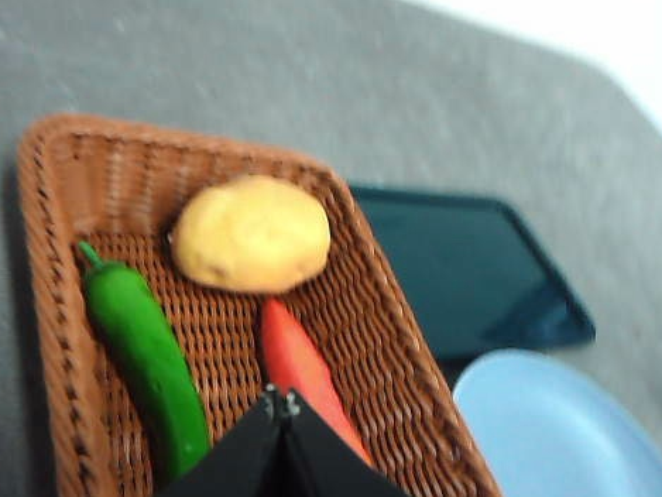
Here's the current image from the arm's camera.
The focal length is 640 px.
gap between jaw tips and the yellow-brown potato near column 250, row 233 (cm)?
20.3 cm
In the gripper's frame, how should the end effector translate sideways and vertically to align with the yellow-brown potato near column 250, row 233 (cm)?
left 1.6 cm / down 2.1 cm
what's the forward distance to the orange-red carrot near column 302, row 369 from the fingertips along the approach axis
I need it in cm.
17.5 cm
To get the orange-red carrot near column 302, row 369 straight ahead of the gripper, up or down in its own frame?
down
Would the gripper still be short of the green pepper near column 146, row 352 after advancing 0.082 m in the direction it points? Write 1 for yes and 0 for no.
1
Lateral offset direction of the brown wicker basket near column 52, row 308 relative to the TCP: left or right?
left
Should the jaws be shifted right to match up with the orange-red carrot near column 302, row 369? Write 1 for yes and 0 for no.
1
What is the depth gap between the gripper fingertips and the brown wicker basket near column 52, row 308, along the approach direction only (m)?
0.119 m
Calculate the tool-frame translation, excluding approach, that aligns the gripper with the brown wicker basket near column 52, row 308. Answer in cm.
left 9.0 cm / down 2.8 cm
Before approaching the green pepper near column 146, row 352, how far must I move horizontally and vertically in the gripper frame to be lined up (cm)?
left 6.1 cm / down 5.9 cm
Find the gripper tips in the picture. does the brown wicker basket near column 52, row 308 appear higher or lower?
higher
